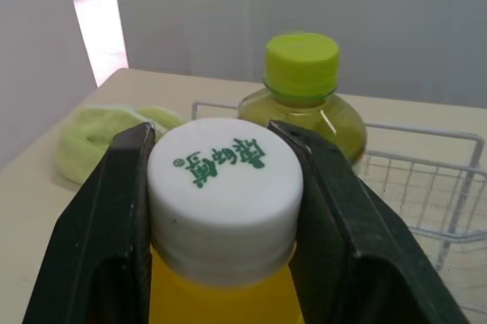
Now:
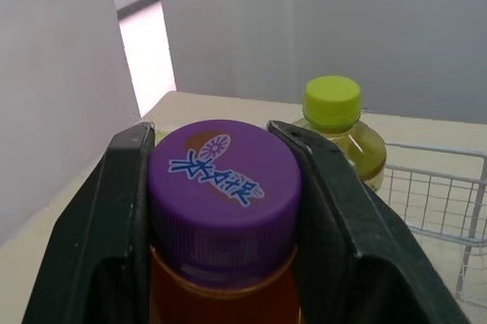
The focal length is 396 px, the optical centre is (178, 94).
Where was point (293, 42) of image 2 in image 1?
[253, 15]
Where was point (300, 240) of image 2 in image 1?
on the gripper
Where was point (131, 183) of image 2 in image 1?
on the gripper
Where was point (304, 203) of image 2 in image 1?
on the gripper
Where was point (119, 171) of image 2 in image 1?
on the gripper
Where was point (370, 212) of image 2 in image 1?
on the gripper
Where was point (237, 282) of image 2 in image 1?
on the gripper
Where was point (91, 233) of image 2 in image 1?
on the gripper
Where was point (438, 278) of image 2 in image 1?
on the gripper
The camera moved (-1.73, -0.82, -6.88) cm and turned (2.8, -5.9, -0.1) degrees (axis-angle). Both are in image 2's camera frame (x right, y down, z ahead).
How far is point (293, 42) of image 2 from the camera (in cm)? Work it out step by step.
Same point in image 1: (253, 15)
Lens distortion: small
With the camera's turn undone = (253, 15) rotated by (-2.8, 5.9, 0.1) degrees = (296, 33)
Parallax in y = 33 - 42 = -9 px, too small to triangulate
Depth by eye: about 92.6 cm
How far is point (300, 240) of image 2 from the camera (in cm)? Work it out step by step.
Same point in image 1: it moves with the camera, so can't triangulate
Depth by eye: about 7.5 cm
